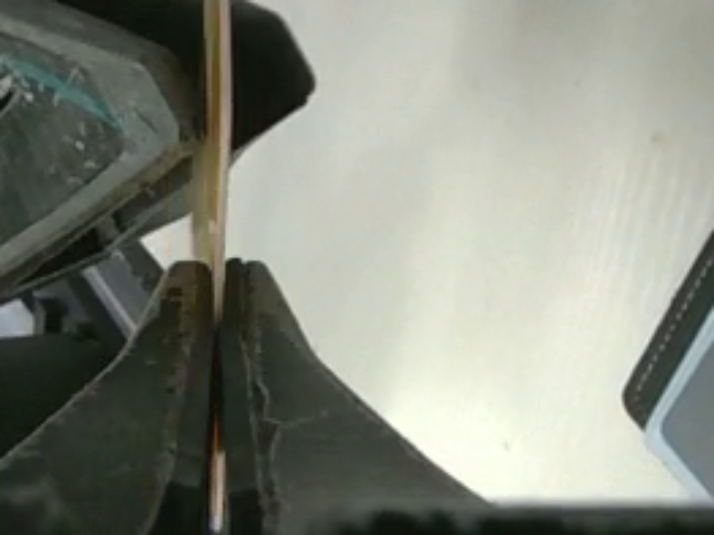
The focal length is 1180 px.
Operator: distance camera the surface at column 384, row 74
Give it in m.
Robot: 0.351
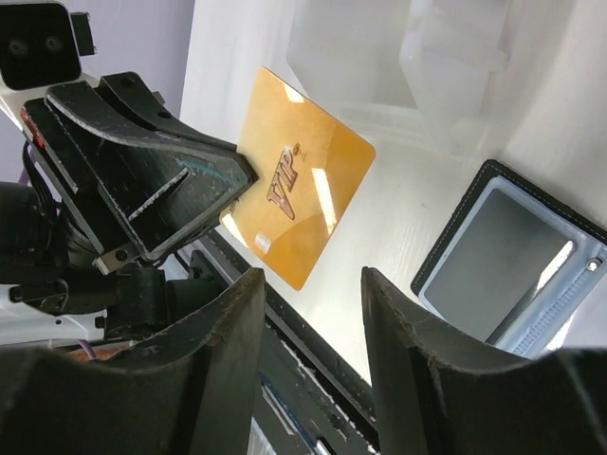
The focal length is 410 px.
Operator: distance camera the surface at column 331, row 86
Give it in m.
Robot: 0.301
